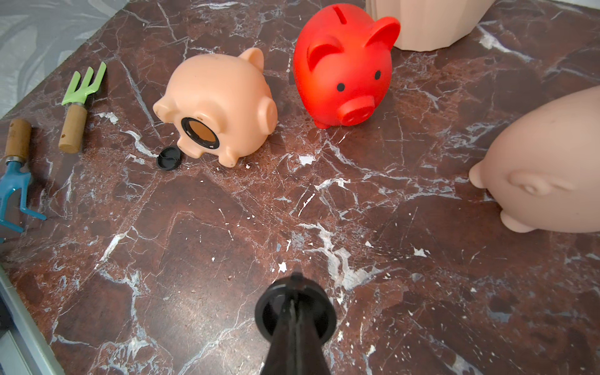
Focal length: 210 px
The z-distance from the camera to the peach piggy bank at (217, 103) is 0.20 m.
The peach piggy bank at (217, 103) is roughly 0.11 m across.
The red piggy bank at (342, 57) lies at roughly 0.19 m from the camera.
